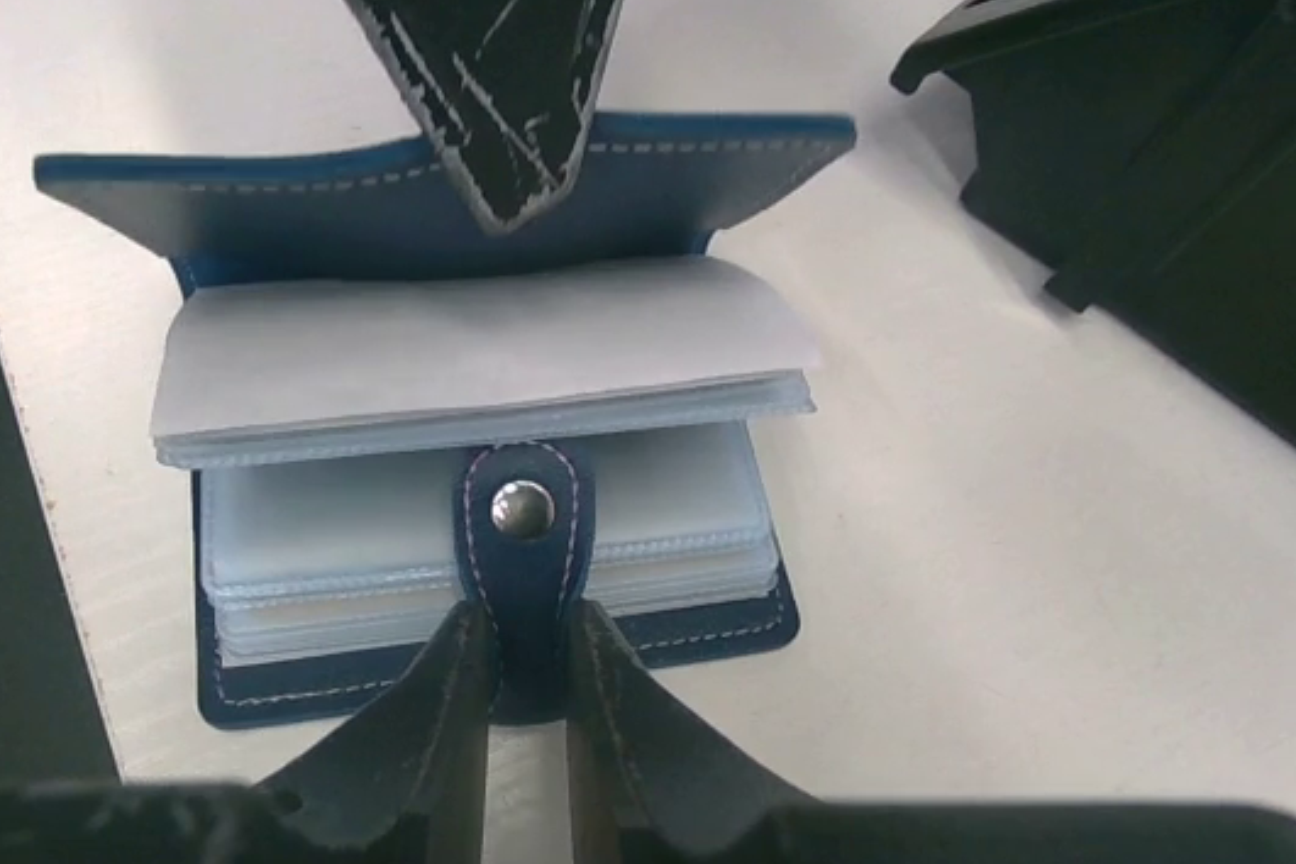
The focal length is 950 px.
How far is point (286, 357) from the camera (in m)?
0.141
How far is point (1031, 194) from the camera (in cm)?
19.8
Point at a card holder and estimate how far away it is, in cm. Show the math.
Position in the image: (360, 342)
Edges: (156, 441), (808, 391)
Apparent size = sqrt((808 - 156)**2 + (441 - 391)**2) = 654 px
Physical size ~ 9.5 cm
Depth = focal length * physical size / apparent size = 950 * 9.5 / 654 = 13.8 cm
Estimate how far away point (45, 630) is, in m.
0.166
